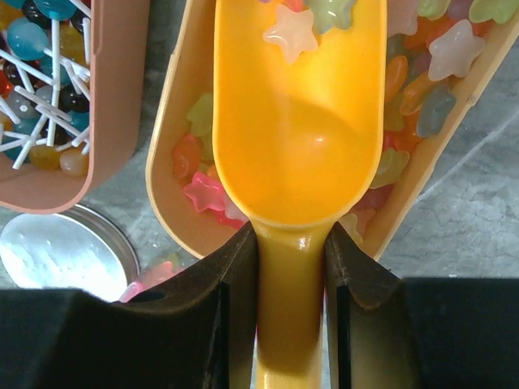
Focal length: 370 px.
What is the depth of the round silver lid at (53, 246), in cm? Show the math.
Real span ≈ 8.2 cm
Edge pixels: (0, 238), (138, 260)
Apparent span = √((138 − 0)² + (260 − 238)²) = 140 px
Depth = focal length × real span ÷ apparent span = 370 × 8.2 ÷ 140 = 21.7 cm
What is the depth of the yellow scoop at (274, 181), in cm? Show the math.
Real span ≈ 5.0 cm
Edge pixels: (222, 181), (369, 183)
Apparent span = √((369 − 222)² + (183 − 181)²) = 147 px
Depth = focal length × real span ÷ apparent span = 370 × 5.0 ÷ 147 = 12.6 cm
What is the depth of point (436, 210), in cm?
19.0
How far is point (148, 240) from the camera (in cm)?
22.3
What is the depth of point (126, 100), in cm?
16.2
